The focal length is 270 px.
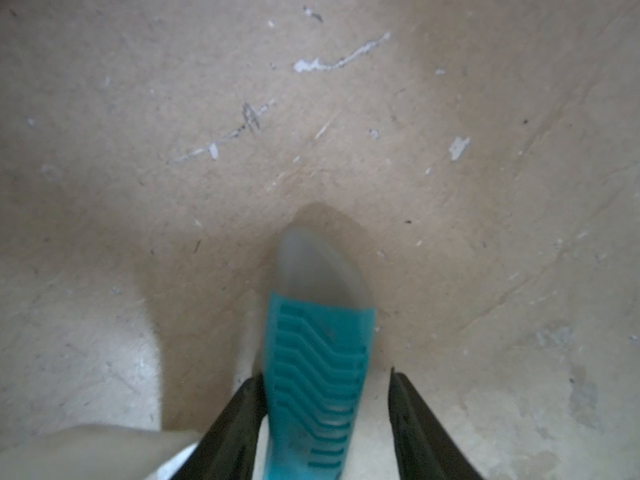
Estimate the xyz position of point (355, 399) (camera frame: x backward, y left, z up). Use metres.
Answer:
(-0.086, -0.011, -0.047)

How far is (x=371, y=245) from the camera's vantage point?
3.66 inches

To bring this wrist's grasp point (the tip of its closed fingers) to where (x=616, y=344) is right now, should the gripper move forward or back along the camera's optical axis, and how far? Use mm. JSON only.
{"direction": "forward", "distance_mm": 22}

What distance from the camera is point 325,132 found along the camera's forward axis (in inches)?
3.29

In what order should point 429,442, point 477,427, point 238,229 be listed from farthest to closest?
1. point 477,427
2. point 238,229
3. point 429,442

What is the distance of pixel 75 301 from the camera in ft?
0.276

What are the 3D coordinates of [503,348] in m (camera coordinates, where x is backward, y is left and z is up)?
(-0.109, -0.076, -0.042)

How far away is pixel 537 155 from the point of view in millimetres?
94

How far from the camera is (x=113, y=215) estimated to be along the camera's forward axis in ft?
0.265

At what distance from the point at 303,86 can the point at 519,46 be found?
72 millimetres

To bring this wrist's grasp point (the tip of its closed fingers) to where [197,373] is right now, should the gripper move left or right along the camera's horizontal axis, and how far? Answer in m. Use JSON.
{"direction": "left", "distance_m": 0.044}

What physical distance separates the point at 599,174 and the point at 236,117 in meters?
0.132

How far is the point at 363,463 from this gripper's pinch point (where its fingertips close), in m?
0.042

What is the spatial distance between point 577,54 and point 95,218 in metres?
0.162

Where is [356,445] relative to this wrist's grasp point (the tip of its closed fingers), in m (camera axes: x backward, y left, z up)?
(-0.014, -0.013, -0.027)

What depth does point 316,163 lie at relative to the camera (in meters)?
0.085

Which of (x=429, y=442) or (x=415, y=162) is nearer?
(x=429, y=442)

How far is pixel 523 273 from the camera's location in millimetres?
103

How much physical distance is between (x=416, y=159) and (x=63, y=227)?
4.31 inches

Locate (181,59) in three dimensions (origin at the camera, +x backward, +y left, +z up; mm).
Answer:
(-75, 38, 47)

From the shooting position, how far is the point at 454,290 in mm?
101

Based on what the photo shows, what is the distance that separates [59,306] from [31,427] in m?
0.042

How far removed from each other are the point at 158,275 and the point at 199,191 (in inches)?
1.11

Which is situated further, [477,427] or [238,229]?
[477,427]

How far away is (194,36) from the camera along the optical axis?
0.074 m

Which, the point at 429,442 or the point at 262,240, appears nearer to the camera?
the point at 429,442

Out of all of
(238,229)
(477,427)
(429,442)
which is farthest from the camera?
(477,427)
